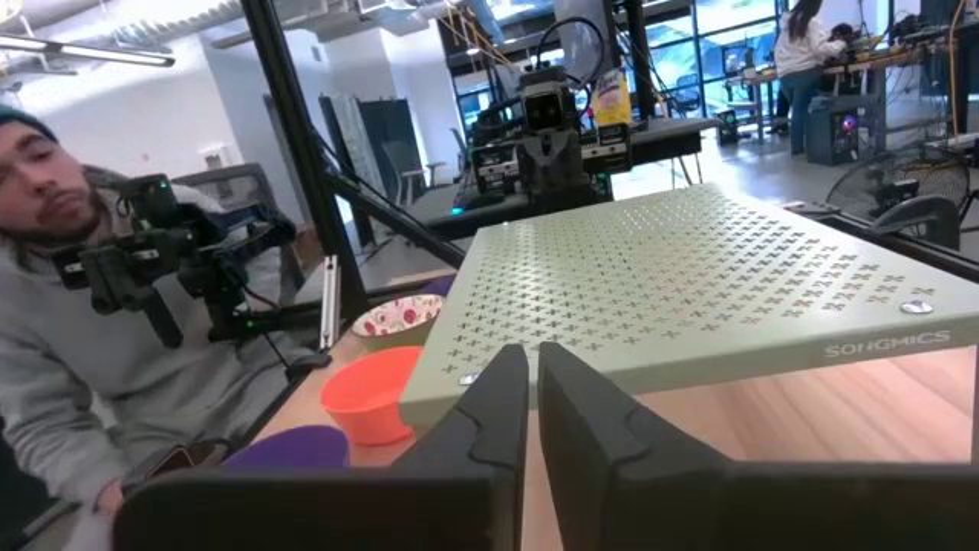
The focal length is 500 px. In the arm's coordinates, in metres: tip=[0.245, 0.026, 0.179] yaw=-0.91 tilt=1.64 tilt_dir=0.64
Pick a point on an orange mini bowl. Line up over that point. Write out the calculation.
Orange mini bowl: pixel (361, 391)
Going straight down, the gripper lands at: (569, 540)
Gap right in the image ≈ -0.180 m
Gap up in the image ≈ 0.360 m
Image right, in the arm's axes = (cos(yaw), sin(yaw)) = (cos(-0.91), sin(-0.91)) = (0.614, -0.790)
Image up, in the arm's axes = (-sin(yaw), cos(yaw)) = (0.790, 0.614)
Move = gap right × image right + gap up × image up = -0.180 × (0.614, -0.790) + 0.360 × (0.790, 0.614) = (0.174, 0.363) m
Target = tip + move = (0.245, 0.026) + (0.174, 0.363) = (0.419, 0.389) m
Distance to move = √(0.174² + 0.363²) = 0.403 m
Lined up before moving (within 0.02 m)? 0.403 ≥ 0.02, so no
